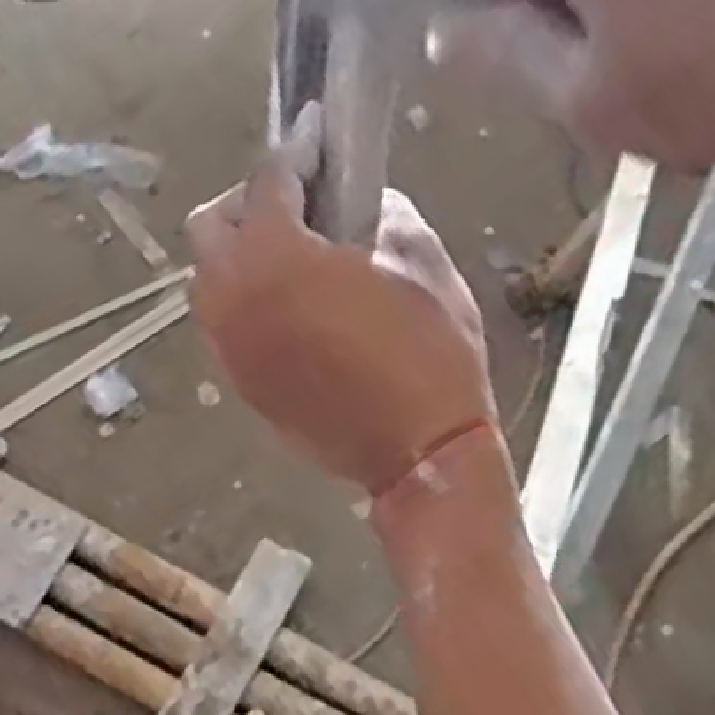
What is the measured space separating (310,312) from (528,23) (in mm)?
108

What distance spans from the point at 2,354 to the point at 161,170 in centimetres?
60.9

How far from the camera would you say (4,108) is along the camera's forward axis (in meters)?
2.704

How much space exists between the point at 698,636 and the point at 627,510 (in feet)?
0.903

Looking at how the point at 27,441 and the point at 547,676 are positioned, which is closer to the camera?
the point at 547,676

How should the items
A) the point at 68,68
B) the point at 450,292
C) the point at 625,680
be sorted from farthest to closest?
the point at 68,68 → the point at 625,680 → the point at 450,292

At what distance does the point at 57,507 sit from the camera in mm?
1999

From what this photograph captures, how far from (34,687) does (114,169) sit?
120.0 cm

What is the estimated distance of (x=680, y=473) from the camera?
2113mm

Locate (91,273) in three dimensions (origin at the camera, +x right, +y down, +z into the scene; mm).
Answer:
(-613, -192, 2391)

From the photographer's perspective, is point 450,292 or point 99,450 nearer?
point 450,292

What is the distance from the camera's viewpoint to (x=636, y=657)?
2040 millimetres

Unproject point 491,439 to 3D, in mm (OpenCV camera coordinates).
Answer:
(41, 26, 330)

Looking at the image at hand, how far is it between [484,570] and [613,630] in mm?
1846

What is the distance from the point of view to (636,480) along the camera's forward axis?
210.6 centimetres

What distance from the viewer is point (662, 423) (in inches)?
84.34

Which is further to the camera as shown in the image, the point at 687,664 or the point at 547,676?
the point at 687,664

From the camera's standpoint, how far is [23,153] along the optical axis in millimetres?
2487

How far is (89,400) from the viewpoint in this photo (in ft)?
6.823

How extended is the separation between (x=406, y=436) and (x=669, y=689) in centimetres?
188.9

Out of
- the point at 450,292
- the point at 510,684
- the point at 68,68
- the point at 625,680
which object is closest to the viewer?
the point at 510,684

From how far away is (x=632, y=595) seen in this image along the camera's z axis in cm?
206.2

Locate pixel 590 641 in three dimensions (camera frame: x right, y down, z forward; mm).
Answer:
(448, 550, 2022)
